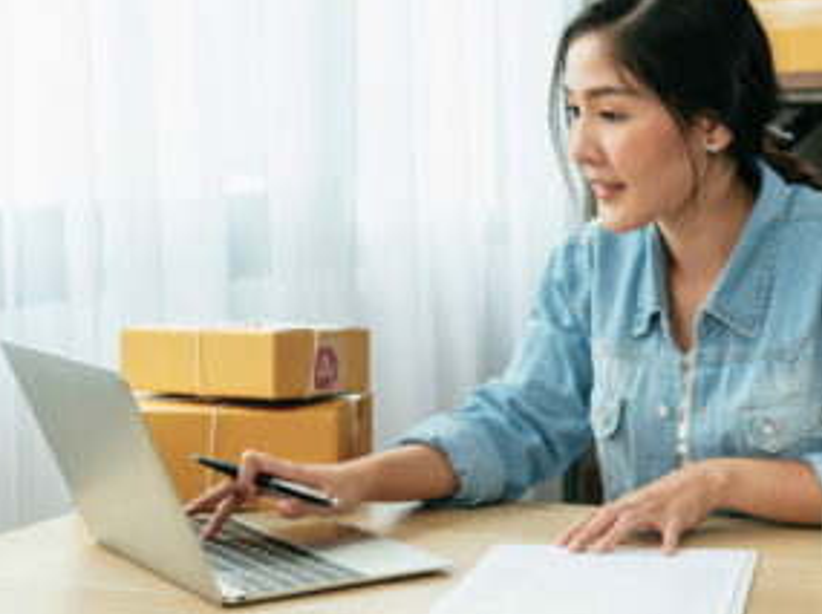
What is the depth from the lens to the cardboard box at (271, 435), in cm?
147.9
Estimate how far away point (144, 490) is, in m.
1.135
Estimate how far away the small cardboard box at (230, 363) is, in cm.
149.8
